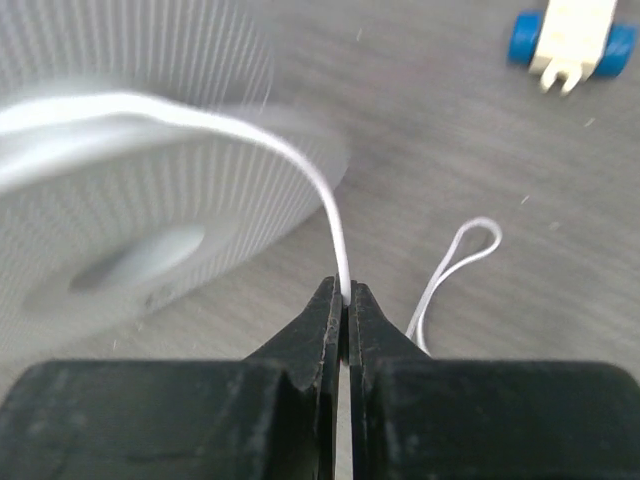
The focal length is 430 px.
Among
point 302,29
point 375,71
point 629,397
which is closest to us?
point 629,397

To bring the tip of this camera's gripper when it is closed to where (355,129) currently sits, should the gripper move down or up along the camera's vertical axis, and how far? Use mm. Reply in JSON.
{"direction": "up", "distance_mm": 88}

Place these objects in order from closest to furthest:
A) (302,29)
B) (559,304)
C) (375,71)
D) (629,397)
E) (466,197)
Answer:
(629,397), (559,304), (466,197), (375,71), (302,29)

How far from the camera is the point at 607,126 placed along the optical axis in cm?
23.2

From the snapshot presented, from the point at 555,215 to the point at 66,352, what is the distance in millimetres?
331

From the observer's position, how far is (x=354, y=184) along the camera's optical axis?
0.271 m

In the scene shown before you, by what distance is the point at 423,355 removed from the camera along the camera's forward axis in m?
0.082

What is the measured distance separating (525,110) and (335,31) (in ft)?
0.447

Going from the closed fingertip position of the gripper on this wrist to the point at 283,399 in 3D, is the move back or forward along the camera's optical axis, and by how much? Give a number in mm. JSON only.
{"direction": "back", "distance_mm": 109}

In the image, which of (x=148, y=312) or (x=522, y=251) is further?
(x=148, y=312)

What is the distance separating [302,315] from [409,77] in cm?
21.4

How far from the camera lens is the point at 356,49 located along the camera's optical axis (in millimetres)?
286

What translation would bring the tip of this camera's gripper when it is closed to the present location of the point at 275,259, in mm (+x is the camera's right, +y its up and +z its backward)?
(-36, 5, -129)

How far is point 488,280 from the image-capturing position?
0.780 ft

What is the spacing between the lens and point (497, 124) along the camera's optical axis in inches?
9.85

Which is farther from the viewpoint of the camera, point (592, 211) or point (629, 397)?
point (592, 211)

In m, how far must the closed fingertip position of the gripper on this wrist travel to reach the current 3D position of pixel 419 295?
0.111

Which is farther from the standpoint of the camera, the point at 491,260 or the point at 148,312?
the point at 148,312

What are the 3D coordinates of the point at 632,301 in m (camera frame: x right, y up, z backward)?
(0.165, -0.032, -0.214)

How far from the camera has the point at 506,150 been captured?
24.6 cm

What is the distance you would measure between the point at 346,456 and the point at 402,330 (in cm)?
7.8

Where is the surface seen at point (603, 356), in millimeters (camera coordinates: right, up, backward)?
(149, -61, -214)

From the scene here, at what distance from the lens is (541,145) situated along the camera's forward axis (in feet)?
0.790

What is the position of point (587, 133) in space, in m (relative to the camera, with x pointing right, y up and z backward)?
(0.153, 0.061, -0.234)

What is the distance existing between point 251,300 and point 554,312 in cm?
17.8

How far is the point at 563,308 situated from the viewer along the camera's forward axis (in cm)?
22.4

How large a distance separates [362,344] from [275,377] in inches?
2.07
